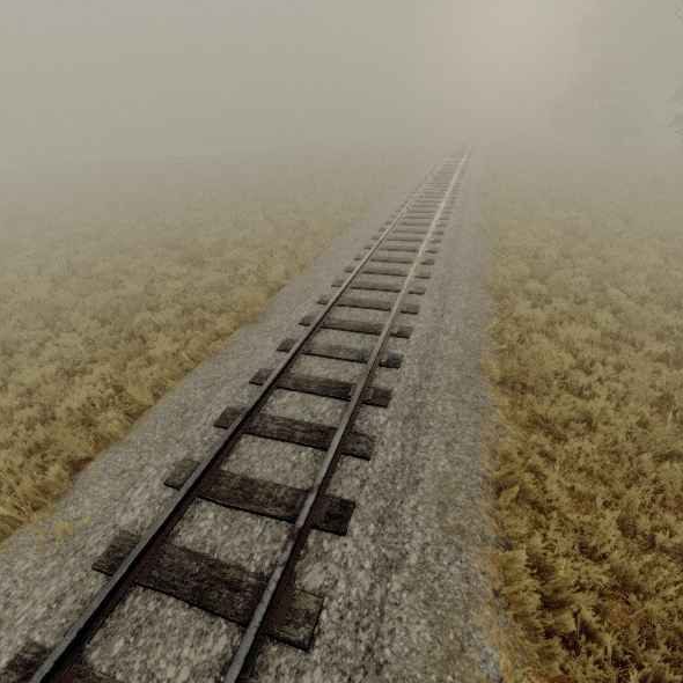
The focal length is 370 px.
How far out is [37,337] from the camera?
31.1 ft

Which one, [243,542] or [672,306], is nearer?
[243,542]

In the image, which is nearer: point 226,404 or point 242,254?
point 226,404

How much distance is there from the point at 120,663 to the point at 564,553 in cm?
459

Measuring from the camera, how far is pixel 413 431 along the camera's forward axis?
18.5 feet

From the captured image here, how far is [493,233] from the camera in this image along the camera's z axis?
14.4m

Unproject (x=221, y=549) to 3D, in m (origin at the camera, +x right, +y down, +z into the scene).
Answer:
(-1.32, 2.30, 4.22)

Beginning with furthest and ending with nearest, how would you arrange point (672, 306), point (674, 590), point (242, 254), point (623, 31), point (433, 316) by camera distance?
point (623, 31) → point (242, 254) → point (672, 306) → point (433, 316) → point (674, 590)

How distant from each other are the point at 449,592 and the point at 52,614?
12.9 ft

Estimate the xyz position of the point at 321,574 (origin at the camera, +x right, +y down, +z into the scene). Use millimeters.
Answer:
(-203, 2410, 3923)

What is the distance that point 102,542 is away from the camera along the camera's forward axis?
4379 millimetres

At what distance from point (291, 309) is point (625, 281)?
916cm

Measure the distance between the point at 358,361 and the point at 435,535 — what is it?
11.0ft

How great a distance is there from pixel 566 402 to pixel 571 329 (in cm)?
208

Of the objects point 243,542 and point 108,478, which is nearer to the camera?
point 243,542

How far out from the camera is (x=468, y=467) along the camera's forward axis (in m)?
5.12

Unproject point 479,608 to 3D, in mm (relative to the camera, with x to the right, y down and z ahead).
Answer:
(1399, 2679, 3777)

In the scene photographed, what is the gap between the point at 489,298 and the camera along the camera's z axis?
9.53 metres

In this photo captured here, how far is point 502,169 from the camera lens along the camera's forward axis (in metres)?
27.4

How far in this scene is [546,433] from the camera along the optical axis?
622 cm

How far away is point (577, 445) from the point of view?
545 centimetres

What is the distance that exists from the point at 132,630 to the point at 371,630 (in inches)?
88.6

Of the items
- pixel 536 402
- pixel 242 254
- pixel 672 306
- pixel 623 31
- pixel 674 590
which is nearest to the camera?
pixel 674 590
